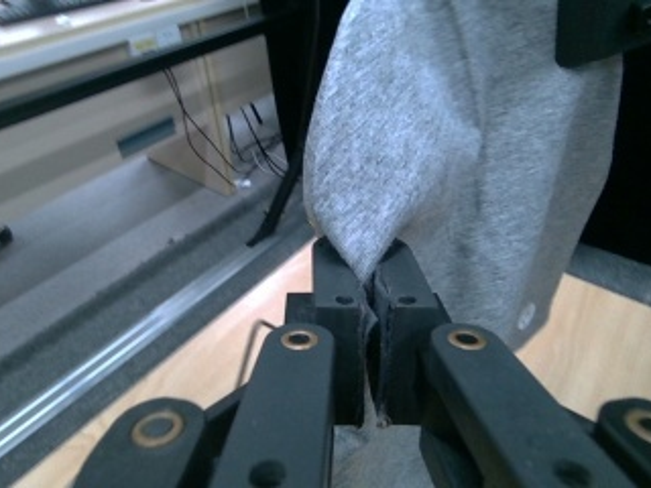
Compute the norm of the vector from the grey fabric located at x=450, y=133 to the metal rail located at x=112, y=346. Answer in mm. ~1302 mm
please estimate depth for the metal rail located at x=112, y=346
Answer in mm. ~1216 mm
How far does the camera sit from the point at x=165, y=289 in mm? ~1380 mm
what depth is the grey fabric located at x=450, y=133 at
Answer in mm. ~123 mm
